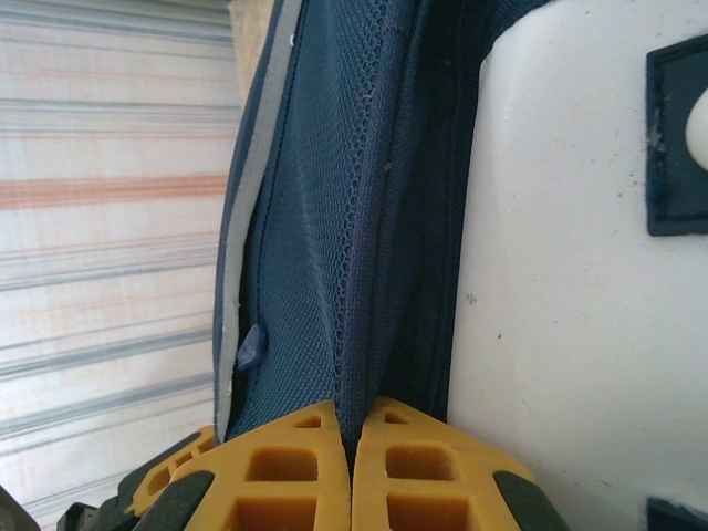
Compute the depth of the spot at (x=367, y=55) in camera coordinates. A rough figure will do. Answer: 84mm
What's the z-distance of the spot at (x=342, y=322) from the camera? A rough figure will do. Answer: 79mm
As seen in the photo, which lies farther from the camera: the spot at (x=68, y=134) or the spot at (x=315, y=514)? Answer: The spot at (x=68, y=134)
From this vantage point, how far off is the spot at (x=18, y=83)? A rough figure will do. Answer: 513mm
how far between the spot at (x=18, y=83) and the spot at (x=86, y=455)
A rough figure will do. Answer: 481mm
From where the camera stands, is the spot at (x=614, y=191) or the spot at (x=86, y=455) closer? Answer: The spot at (x=614, y=191)
